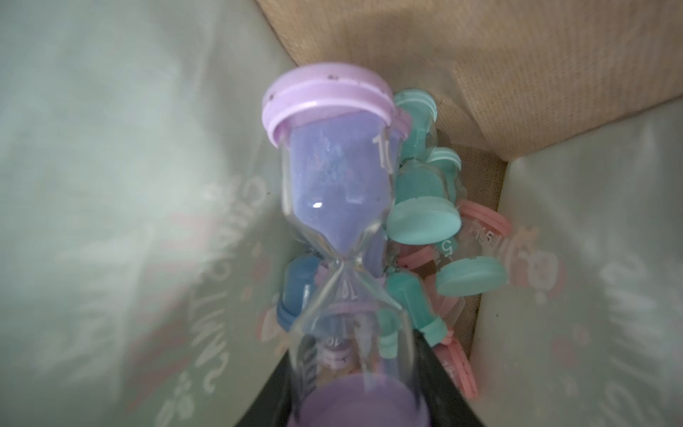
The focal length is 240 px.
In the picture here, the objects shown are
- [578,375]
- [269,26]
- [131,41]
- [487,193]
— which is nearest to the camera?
[131,41]

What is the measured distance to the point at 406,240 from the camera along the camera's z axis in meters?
0.147

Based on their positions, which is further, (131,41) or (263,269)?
(263,269)

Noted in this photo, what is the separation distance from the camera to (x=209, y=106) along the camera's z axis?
0.254 ft

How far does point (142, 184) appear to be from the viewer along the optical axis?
0.229 ft

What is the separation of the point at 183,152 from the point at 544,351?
208 mm

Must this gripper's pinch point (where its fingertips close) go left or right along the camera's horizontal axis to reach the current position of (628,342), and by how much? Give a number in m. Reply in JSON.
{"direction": "right", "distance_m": 0.118}

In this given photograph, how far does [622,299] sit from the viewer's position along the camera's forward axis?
10.9 centimetres

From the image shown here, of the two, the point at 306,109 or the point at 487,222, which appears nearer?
the point at 306,109

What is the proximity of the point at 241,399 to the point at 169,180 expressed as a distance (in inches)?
5.19

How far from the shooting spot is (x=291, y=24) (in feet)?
0.290

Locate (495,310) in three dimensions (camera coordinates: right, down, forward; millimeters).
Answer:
(119, 76, 193)

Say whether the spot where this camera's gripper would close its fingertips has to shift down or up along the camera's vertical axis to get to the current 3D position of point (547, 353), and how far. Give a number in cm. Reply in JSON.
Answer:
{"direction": "down", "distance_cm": 2.9}

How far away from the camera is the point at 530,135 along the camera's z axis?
15.7 cm

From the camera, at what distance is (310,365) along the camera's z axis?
66 millimetres

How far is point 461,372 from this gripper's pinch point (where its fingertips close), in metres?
0.132

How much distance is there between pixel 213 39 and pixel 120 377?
0.113 meters

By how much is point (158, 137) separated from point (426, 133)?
0.477 feet

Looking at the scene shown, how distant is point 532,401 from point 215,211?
20.5 cm

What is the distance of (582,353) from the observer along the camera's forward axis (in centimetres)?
12.3

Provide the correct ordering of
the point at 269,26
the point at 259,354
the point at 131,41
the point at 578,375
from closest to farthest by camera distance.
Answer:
the point at 131,41 → the point at 269,26 → the point at 578,375 → the point at 259,354

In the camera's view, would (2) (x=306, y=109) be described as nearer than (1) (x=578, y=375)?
Yes

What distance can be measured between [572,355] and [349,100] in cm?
16.8

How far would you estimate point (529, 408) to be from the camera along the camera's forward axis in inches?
5.76

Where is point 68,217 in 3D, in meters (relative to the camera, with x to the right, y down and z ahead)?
(-0.068, 0.002, 0.059)

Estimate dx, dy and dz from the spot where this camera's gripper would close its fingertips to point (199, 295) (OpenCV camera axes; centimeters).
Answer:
(-7.4, -1.3, 1.8)

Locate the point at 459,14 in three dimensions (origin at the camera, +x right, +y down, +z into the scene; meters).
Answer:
(0.040, -0.065, 0.085)
